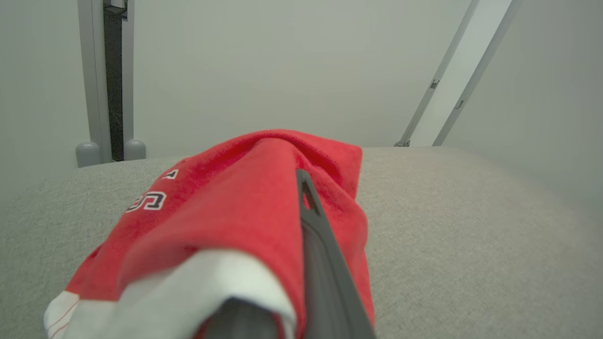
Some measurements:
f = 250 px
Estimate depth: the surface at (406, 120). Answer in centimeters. 106.7 centimeters from the camera.
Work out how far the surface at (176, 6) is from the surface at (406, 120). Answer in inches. Somewhere around 36.7 inches.
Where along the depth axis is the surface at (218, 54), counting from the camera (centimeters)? It's about 49.7 centimeters away.
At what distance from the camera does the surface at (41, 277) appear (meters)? Its depth is about 0.160 meters.
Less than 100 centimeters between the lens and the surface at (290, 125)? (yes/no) yes
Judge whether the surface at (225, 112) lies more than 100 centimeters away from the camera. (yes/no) no
